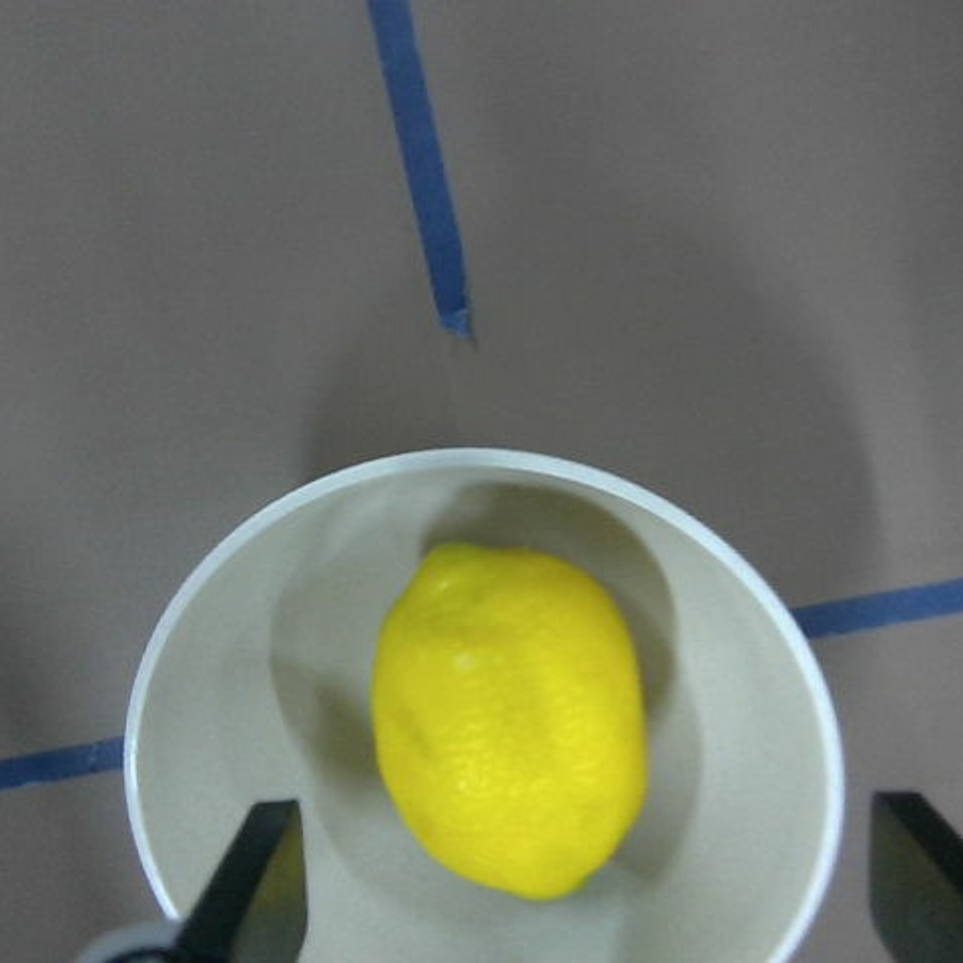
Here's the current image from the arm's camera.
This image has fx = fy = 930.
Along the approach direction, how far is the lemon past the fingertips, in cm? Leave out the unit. 3.9
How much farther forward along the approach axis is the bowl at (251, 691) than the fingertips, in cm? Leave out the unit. 7.2
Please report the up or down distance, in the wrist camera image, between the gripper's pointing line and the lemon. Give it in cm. up 0.2
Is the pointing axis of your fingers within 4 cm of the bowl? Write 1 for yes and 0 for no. 0
